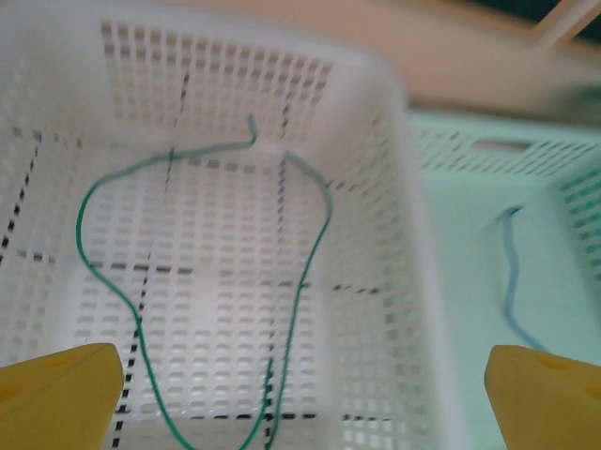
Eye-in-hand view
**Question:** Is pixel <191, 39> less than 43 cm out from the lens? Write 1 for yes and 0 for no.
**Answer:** 1

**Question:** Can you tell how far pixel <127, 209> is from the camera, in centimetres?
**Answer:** Approximately 29.0 cm

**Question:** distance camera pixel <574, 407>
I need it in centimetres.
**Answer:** Approximately 6.6 cm

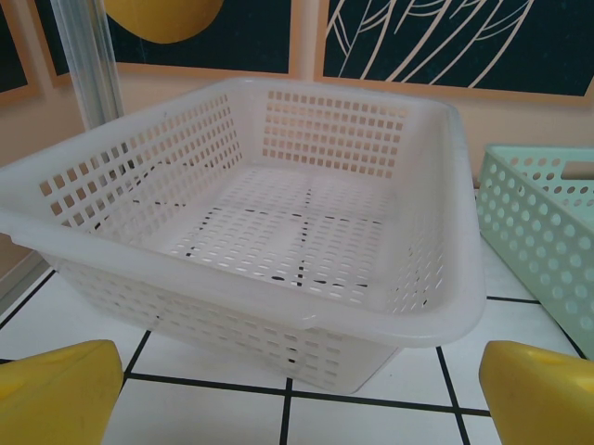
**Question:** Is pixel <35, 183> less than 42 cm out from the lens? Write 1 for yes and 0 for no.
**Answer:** 1

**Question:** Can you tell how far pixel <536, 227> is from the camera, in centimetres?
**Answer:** Approximately 29.0 cm

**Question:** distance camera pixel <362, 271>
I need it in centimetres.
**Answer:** Approximately 30.9 cm

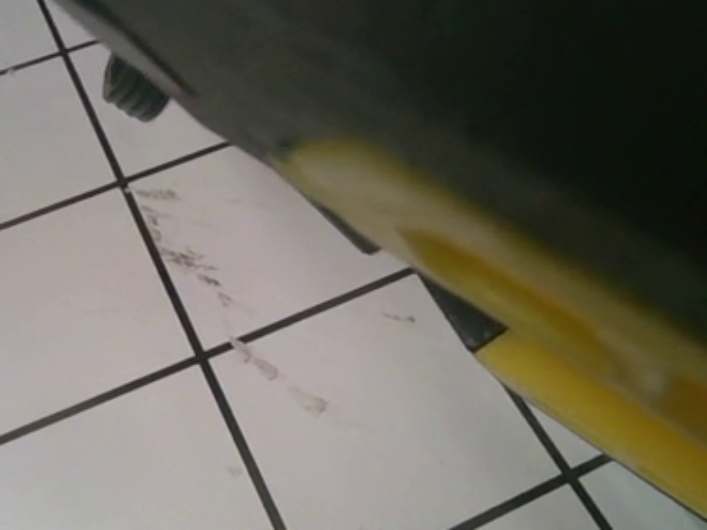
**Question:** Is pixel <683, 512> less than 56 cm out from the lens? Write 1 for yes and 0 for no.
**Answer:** 1

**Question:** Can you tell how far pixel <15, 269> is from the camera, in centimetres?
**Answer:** Approximately 30.2 cm

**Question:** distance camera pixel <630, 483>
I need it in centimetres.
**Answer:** Approximately 26.6 cm

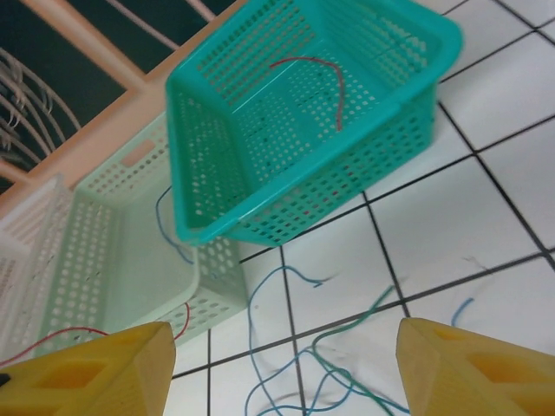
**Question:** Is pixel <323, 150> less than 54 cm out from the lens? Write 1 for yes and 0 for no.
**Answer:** 1

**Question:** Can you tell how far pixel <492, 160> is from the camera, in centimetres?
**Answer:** Approximately 27.8 cm

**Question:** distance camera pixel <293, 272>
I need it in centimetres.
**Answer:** Approximately 33.6 cm

